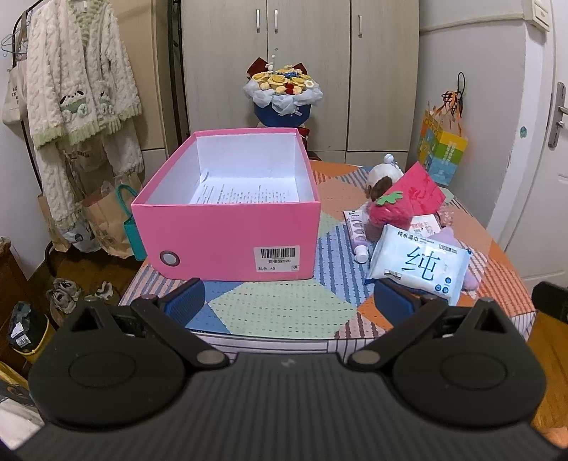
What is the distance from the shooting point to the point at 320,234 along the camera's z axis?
39.8cm

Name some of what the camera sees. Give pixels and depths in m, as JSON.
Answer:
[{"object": "pink box", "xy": [227, 231], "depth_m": 0.265}]

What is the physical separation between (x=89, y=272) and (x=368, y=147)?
1.597 metres

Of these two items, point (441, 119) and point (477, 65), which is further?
point (441, 119)

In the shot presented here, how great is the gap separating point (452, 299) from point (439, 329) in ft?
0.749

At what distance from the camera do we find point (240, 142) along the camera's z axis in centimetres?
49.5

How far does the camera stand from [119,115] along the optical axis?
906 millimetres

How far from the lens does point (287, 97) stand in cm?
77.4

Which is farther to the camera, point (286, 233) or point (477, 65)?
point (477, 65)

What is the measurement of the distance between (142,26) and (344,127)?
1070mm

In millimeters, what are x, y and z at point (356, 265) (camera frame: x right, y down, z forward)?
(93, 62, 339)

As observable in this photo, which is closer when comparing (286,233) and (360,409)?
(360,409)

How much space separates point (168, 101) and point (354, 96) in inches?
34.56

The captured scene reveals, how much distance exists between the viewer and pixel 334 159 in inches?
47.47

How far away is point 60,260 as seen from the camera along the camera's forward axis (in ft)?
3.702

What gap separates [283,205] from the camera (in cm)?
25.2

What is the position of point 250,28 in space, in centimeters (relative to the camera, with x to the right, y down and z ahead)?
(-14.5, -75.8, 85.1)

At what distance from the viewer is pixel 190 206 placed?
247mm
